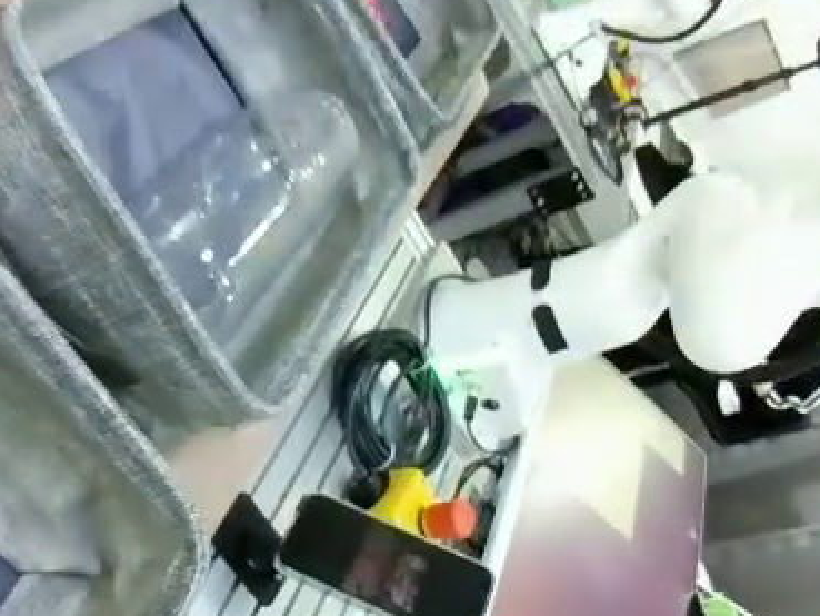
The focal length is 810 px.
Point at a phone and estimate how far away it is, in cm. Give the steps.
Position in the image: (423, 585)
Opposite edges: (291, 527), (484, 613)
Apparent size = sqrt((484 - 291)^2 + (613 - 527)^2) = 211 px
Physical size ≈ 15.9 cm
Distance from the camera = focal length * physical size / apparent size = 810 * 15.9 / 211 = 61.0 cm
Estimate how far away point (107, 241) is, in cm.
30.5
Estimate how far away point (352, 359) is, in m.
0.798
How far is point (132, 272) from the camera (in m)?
0.312
